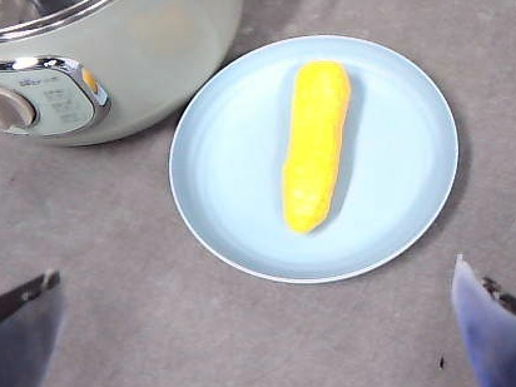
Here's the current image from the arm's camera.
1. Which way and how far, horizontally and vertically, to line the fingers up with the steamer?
9.7 centimetres left; 3.1 centimetres up
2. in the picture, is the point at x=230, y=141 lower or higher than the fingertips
higher
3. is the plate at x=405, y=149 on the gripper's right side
yes
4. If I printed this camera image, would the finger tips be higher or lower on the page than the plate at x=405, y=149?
lower
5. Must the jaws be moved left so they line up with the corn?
no
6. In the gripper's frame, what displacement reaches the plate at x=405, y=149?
10.0 centimetres right; 5.3 centimetres down; 26.1 centimetres forward
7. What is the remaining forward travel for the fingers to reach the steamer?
24.2 centimetres
